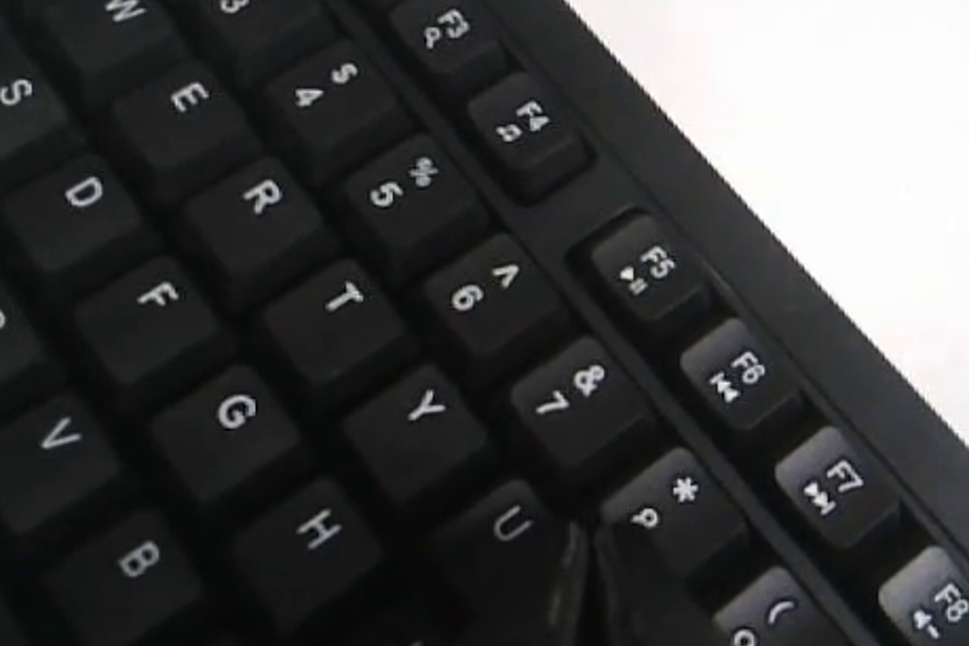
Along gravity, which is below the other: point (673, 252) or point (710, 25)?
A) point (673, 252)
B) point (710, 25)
B
